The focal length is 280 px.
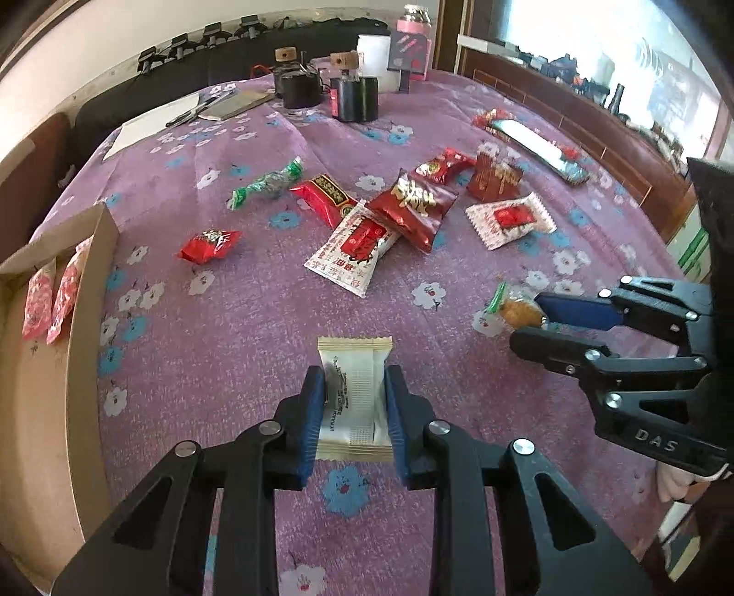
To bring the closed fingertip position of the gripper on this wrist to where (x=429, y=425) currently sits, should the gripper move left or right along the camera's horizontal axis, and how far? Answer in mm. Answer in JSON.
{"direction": "right", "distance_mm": 23}

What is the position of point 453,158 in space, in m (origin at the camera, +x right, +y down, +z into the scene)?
(0.093, -0.133, 0.228)

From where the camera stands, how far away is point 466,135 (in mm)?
282

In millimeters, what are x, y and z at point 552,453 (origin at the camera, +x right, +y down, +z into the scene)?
(105, 81, 106)

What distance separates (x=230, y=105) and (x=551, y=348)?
504mm

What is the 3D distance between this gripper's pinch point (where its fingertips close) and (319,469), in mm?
48

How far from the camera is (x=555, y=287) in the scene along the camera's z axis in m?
0.17

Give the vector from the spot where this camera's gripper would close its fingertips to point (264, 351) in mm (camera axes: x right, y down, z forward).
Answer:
(-46, -9, 9)

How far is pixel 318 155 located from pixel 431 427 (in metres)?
0.25

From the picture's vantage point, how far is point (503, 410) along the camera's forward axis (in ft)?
0.40

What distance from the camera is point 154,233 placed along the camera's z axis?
188 millimetres

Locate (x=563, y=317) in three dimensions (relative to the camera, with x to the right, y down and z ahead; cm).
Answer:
(12.4, 1.0, 13.4)

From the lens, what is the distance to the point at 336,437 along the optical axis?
0.362ft

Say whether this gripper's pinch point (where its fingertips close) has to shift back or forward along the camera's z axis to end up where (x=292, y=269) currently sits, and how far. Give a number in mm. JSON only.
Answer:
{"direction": "forward", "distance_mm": 38}

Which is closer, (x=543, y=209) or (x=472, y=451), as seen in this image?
(x=472, y=451)

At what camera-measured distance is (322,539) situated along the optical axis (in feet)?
0.29

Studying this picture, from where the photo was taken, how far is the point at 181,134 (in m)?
0.31

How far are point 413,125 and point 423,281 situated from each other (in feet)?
0.78

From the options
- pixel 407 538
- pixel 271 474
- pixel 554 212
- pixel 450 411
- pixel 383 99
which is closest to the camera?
pixel 271 474

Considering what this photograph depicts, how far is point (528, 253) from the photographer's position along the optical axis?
0.609 feet

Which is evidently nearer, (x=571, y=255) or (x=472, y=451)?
(x=472, y=451)

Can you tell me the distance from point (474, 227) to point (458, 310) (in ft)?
0.26

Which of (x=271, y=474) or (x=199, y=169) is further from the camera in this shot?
(x=199, y=169)

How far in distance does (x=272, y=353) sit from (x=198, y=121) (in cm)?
42.5

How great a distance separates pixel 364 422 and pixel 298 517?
0.05 meters

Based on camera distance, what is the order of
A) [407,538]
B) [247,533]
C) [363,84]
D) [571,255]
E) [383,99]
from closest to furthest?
[247,533]
[407,538]
[571,255]
[363,84]
[383,99]

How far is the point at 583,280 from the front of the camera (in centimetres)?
17.0
